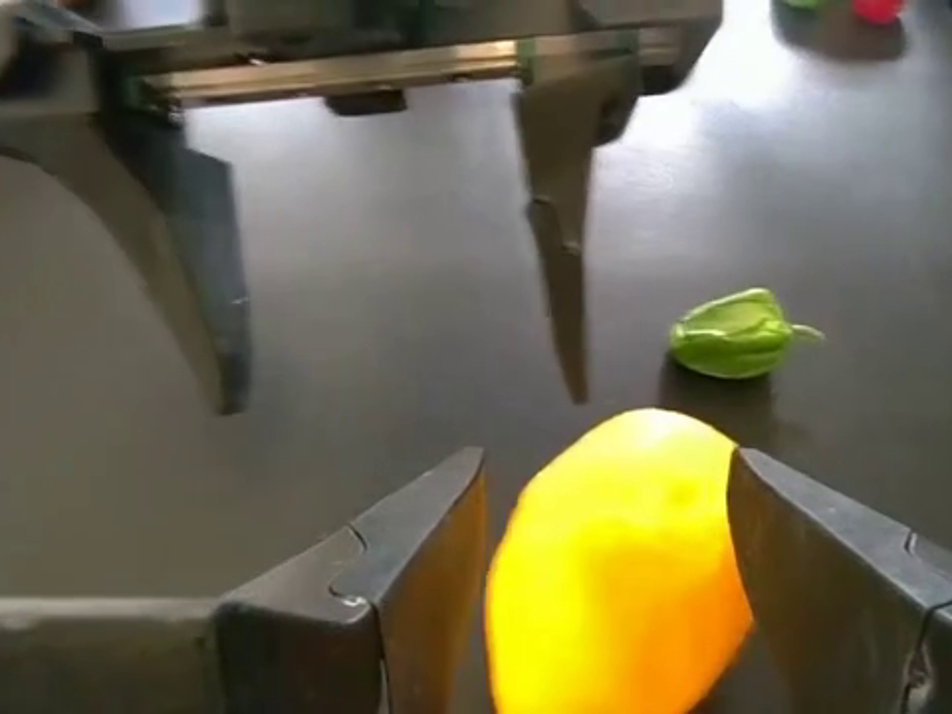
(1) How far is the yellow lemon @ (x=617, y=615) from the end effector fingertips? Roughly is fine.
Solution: 3cm
